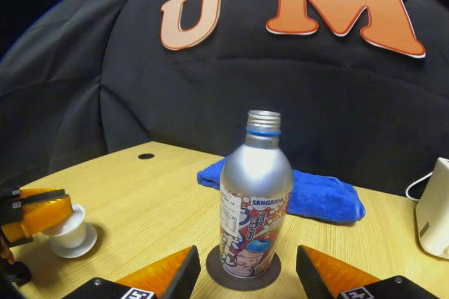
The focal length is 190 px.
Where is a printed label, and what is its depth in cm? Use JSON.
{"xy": [254, 195], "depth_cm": 10.9}
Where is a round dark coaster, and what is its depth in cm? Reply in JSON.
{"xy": [244, 283], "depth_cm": 14.6}
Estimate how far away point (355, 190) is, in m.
0.333
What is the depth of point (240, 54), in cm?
32.5
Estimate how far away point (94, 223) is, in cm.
20.3
